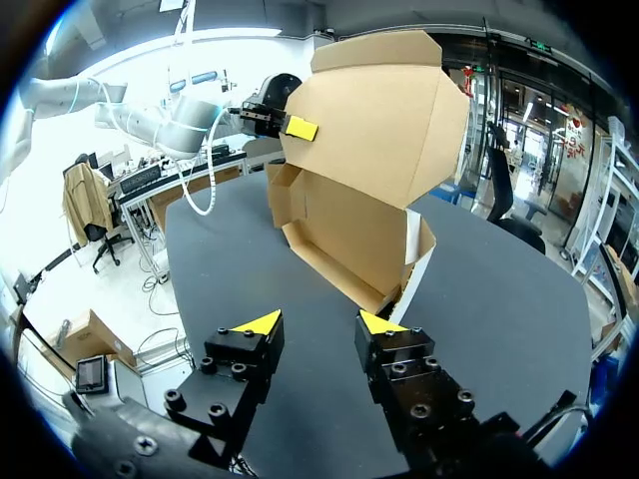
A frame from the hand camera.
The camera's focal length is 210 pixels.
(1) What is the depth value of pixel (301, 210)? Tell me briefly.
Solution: Around 35.8 centimeters.
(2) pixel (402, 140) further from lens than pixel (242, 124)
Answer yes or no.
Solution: No
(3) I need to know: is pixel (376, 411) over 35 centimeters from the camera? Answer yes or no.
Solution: No
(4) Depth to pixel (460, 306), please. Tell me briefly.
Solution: The depth is 25.0 centimeters.
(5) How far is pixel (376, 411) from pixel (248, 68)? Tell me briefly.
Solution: Looks like 365.8 centimeters.
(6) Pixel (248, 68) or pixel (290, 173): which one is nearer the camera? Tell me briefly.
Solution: Pixel (290, 173), by the look of it.
